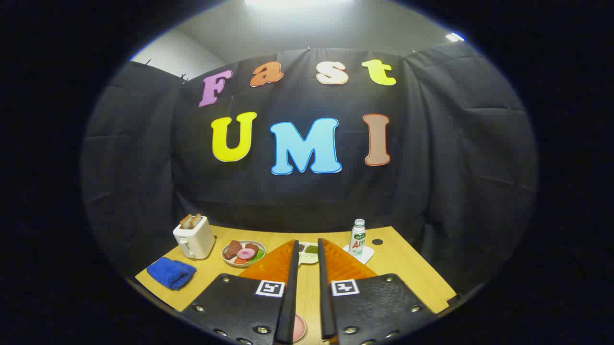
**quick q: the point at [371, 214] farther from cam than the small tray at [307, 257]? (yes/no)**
yes

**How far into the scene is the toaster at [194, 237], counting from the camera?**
16.8 inches

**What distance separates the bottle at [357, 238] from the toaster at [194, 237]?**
23.9 inches

